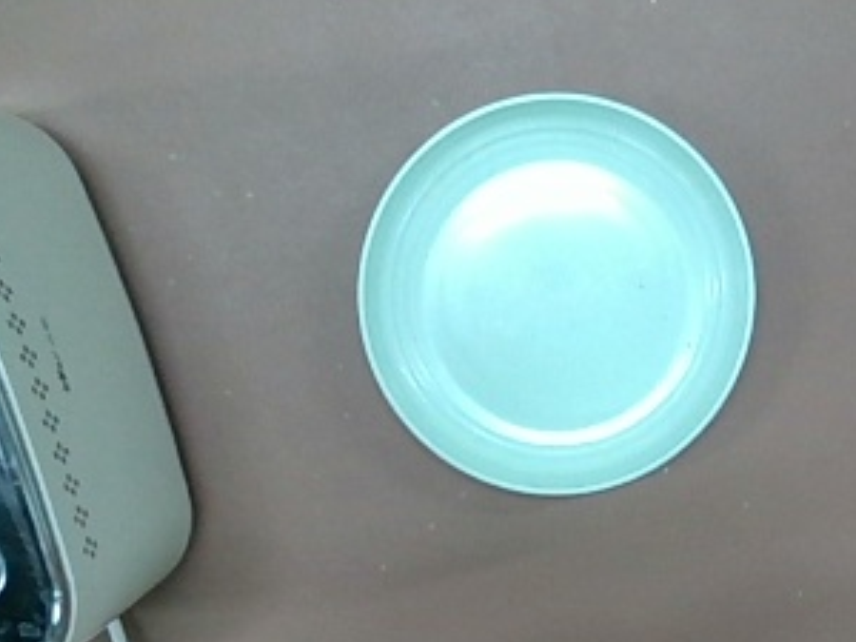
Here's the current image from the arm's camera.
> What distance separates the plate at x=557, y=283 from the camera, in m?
0.568
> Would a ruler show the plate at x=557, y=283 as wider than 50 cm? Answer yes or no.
No
